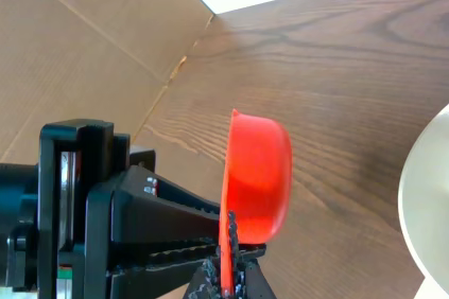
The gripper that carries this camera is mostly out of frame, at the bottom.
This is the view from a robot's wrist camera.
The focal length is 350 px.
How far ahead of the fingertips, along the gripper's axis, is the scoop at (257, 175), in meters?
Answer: The forward distance from the fingertips along the approach axis to the scoop at (257, 175) is 0.061 meters.
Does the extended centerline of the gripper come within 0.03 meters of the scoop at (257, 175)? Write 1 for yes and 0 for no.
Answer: 1
